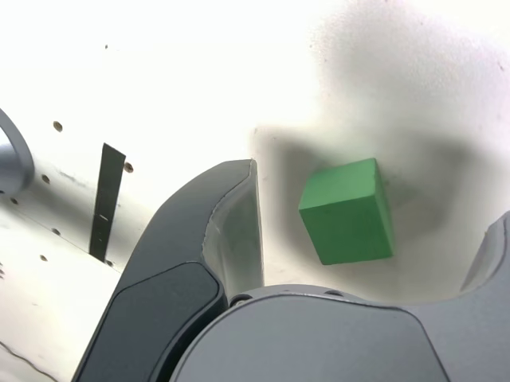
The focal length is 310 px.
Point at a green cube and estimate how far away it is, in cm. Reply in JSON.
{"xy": [348, 211], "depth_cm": 15.4}
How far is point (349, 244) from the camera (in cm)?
16.4
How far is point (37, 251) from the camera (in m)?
0.36
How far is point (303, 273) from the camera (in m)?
0.24
